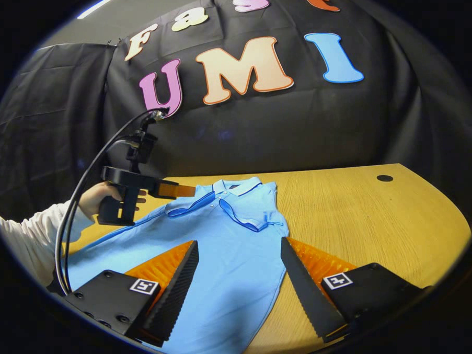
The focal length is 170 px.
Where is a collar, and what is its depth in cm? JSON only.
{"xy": [245, 184], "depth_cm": 53.1}
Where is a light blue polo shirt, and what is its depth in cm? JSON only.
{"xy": [229, 218], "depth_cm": 35.4}
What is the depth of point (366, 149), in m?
0.497
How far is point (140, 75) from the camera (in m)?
0.651
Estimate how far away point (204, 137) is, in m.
0.687
